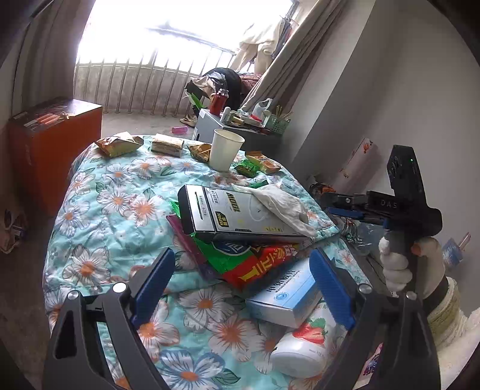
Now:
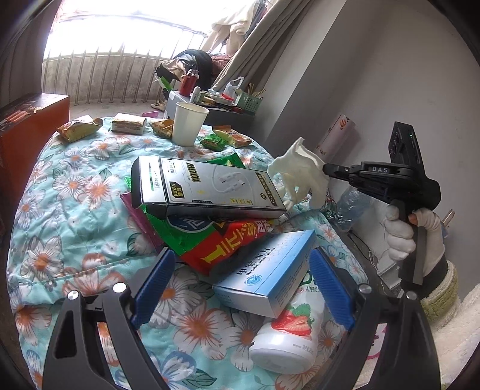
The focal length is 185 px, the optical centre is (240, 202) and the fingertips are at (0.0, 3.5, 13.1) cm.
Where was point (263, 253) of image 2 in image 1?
[290, 274]
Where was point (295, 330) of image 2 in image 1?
[311, 339]
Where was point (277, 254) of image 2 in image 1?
[301, 276]
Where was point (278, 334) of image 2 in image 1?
[297, 341]
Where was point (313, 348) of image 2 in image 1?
[324, 354]
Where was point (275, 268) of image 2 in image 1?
[299, 288]
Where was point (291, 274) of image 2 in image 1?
[312, 293]
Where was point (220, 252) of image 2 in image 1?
[255, 272]
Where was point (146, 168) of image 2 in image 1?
[194, 197]
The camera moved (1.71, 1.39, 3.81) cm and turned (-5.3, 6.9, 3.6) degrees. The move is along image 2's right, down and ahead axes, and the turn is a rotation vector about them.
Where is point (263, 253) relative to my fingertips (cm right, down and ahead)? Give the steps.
In image 1: (290, 274)
Lens distortion: small
Without the rotation = (290, 274) rotated by (5.3, -6.9, -3.6) degrees = (269, 251)
Parallax in x = 269 - 263 = 6 px, too small to triangulate
Depth ≈ 21.8 cm
Right of the camera ≈ 2.9 cm
Down from the camera ≈ 6.2 cm
Offset = (right, down, depth) - fingertips = (2.9, 6.2, 21.8) - (0.0, 3.5, 13.1) = (2.9, 2.7, 8.7) cm
If I closed now, would that point be between the fingertips? no
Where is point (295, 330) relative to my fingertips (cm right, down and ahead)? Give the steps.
In image 1: (311, 339)
Lens distortion: too large to triangulate
Depth ≈ 12.6 cm
Right of the camera ≈ 4.7 cm
Down from the camera ≈ 11.1 cm
Offset = (right, down, depth) - fingertips = (4.7, 11.1, 12.6) - (0.0, 3.5, 13.1) = (4.7, 7.6, -0.5) cm
If I closed now, would that point be between the fingertips? no
